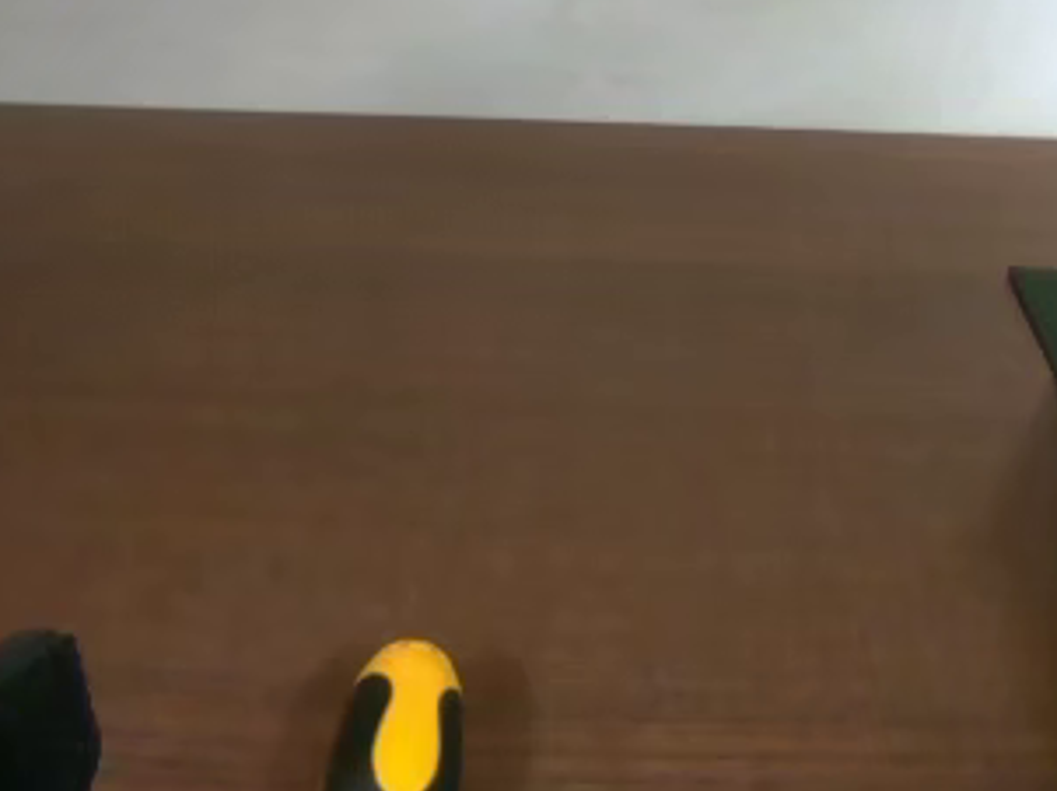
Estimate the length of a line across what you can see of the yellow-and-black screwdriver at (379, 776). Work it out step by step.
True size ≈ 2.7 cm
Opposite edges: (331, 768), (455, 789)
Size in the image = √((455 − 331)² + (789 − 768)²) = 126 px
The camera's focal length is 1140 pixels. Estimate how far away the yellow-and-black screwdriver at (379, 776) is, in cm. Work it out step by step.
Depth = focal length × true size ÷ size in the image = 1140 × 2.7 ÷ 126 = 24.4 cm
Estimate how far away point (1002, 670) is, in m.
0.311
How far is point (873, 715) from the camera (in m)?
0.297
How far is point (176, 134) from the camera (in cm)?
60.6
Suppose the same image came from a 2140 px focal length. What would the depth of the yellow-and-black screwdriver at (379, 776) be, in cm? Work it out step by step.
Depth = focal length × true size ÷ size in the image = 2140 × 2.7 ÷ 126 = 45.9 cm
